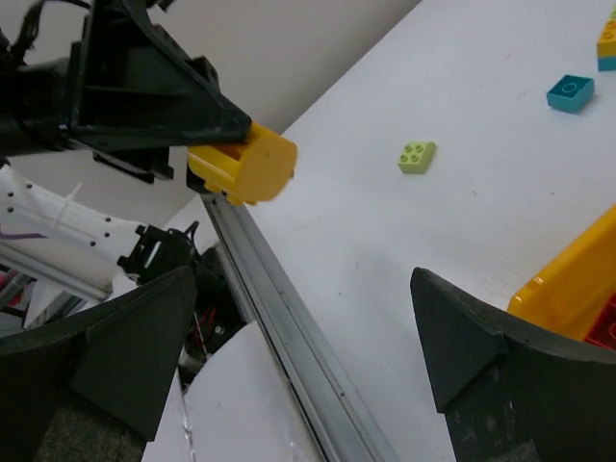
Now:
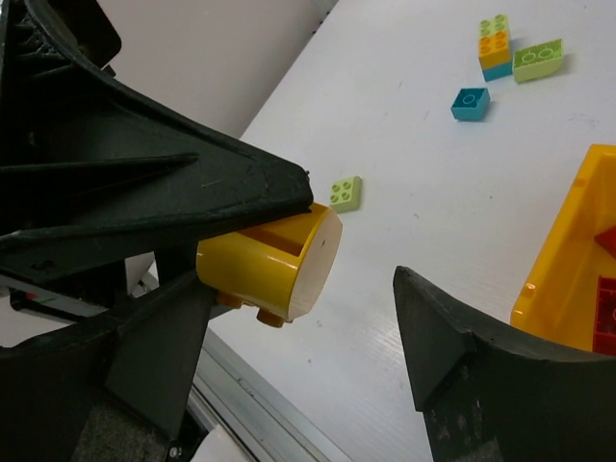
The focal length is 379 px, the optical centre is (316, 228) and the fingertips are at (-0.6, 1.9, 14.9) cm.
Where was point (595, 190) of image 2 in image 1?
out of view
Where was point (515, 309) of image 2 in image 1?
[516, 295]
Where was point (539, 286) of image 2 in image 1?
[546, 282]
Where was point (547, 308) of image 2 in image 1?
[552, 305]
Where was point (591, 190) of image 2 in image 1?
out of view
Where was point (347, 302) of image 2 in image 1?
[386, 254]
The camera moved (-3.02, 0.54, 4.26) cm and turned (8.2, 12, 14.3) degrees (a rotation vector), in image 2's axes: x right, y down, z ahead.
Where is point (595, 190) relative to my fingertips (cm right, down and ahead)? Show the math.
Match in image 1: out of view, so can't triangulate
Depth by eye ~ 26.8 cm
Right of the camera ~ 20.0 cm
Down from the camera ~ -2.7 cm
Offset = (right, down, depth) - fingertips = (20.0, -2.7, 26.8) - (-0.6, 1.9, 14.9) = (20.6, -4.6, 11.9) cm
Between the fingers? no
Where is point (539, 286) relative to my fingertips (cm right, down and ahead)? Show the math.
Match in image 1: (546, 282)
Lens distortion: small
Corrected for the turn = (546, 282) rotated by (-8.2, -12, -14.3) degrees = (464, 285)
Parallax in x = 464 - 539 = -75 px
Pixels from centre = 464 - 316 = 148 px
Depth = (focal length * move right - pixels from centre * move ahead) / parallax = (379 * (-3.02) - 148 * 4.26) / (-75) = (-1144.58 - 630.48) / (-75) = -1775.06 / (-75) = 23.7 cm
Right of the camera ~ 14.2 cm
Down from the camera ~ 3.7 cm
Offset = (right, down, depth) - fingertips = (14.2, 3.7, 23.7) - (-0.6, 1.9, 14.9) = (14.8, 1.8, 8.8) cm
Between the fingers? no
